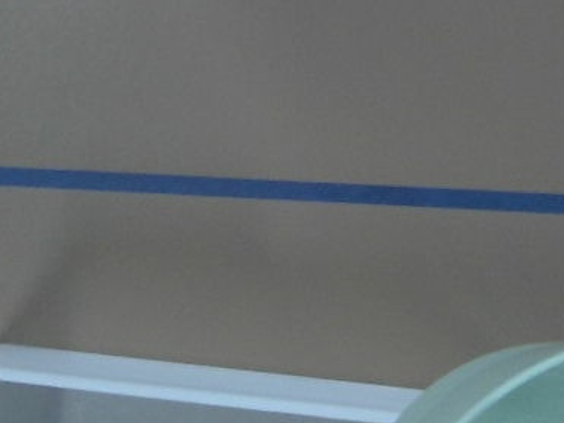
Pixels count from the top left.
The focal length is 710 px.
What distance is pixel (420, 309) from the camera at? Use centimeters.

Approximately 34.5 centimeters

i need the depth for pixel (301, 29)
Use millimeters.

Approximately 359 millimeters

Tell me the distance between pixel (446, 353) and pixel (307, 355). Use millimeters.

Approximately 68 millimeters

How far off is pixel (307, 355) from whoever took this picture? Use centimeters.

Approximately 34.8 centimeters

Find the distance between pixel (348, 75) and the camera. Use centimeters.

Approximately 35.5 centimeters

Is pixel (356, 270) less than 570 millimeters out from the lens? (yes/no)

Yes

